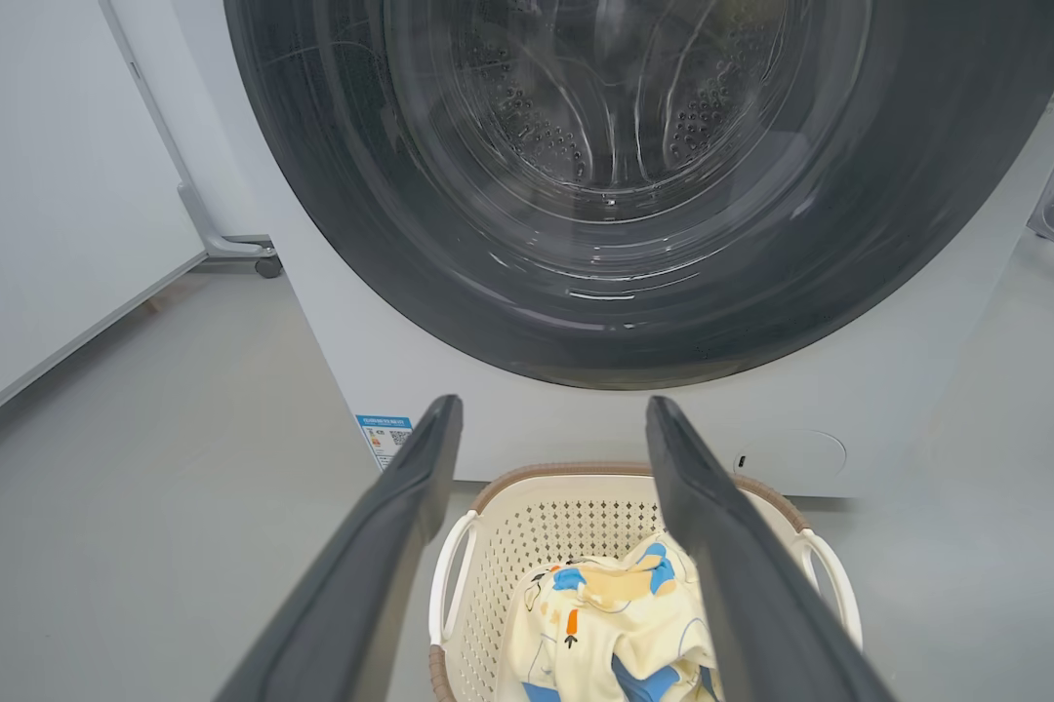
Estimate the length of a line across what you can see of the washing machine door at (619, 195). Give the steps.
True size: about 44.4 cm
Edge pixels: (297, 195), (988, 195)
Size in pixels = 988 - 297 = 691 px
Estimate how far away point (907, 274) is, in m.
0.31
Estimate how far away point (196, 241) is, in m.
1.13
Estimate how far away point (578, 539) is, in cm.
47.4
